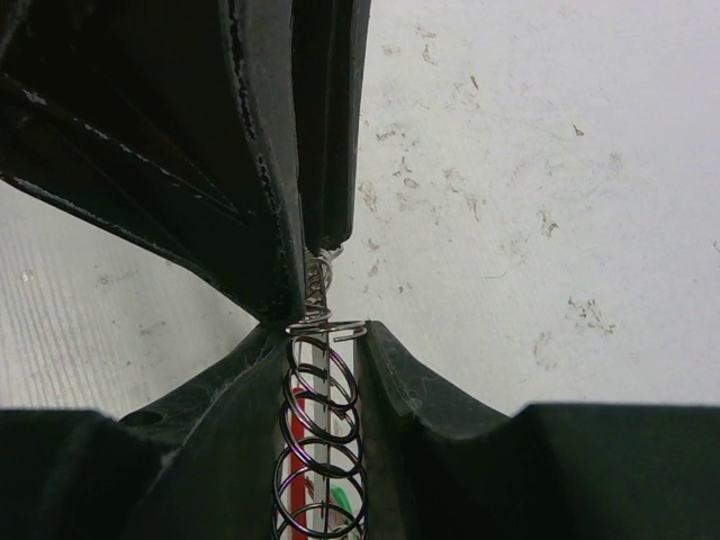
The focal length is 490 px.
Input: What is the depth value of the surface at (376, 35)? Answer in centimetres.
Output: about 36.8 cm
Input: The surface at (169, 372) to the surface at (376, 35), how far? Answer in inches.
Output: about 11.1 in
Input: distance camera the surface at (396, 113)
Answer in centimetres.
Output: about 34.9 cm
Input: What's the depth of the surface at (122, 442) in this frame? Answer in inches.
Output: about 1.5 in
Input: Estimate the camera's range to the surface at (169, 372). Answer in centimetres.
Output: about 25.1 cm
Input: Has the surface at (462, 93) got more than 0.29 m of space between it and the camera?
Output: yes
